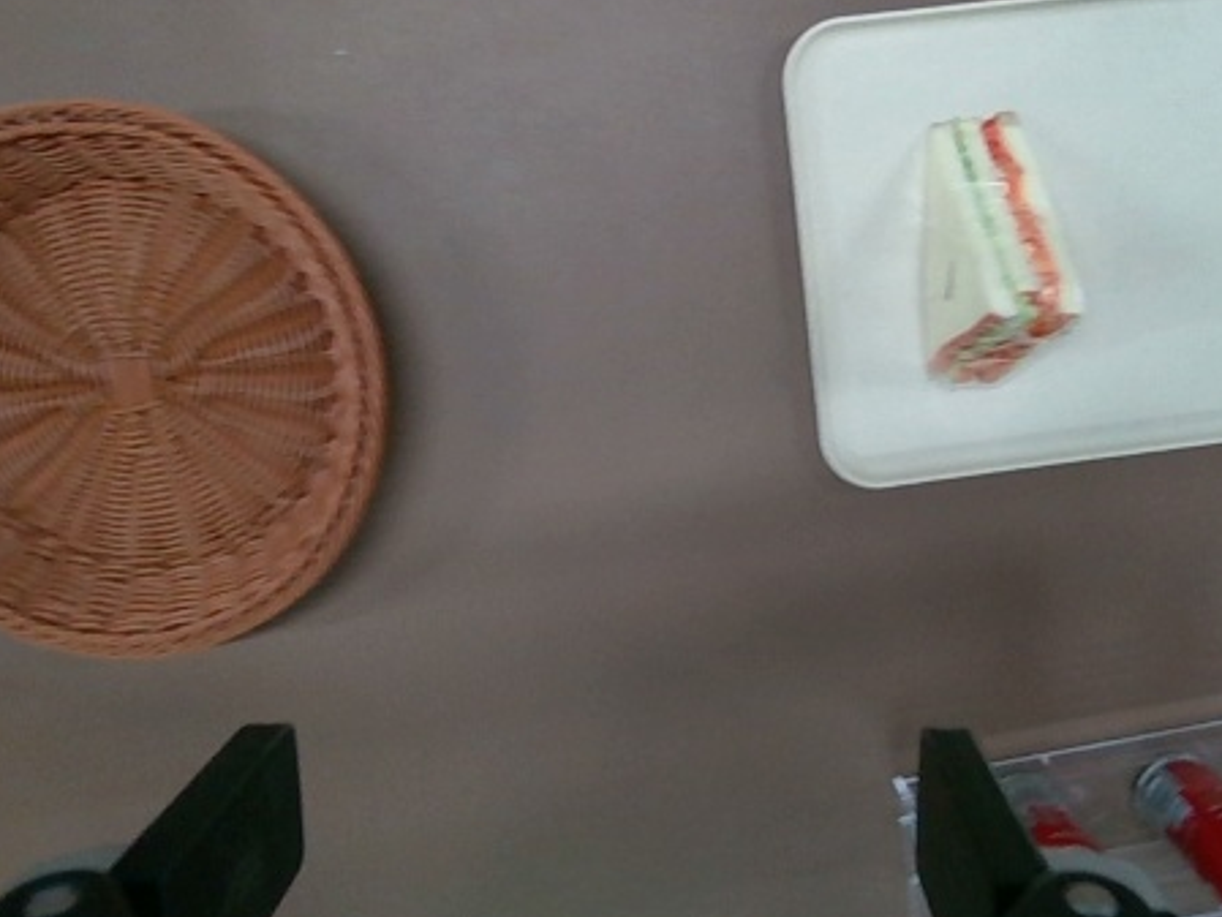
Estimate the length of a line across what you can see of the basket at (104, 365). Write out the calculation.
Physical size ≈ 28.8 cm
Edges: (104, 104), (104, 654)
Size in pixels = 654 - 104 = 550 px
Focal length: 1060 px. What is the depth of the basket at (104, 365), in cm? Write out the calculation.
Distance = focal length · physical size / size in pixels = 1060 · 28.8 / 550 = 55.5 cm
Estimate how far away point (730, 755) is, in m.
0.647
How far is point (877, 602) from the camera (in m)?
0.635
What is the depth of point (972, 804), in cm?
12.4
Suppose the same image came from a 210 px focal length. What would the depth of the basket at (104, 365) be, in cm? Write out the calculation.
Distance = focal length · physical size / size in pixels = 210 · 28.8 / 550 = 11.0 cm
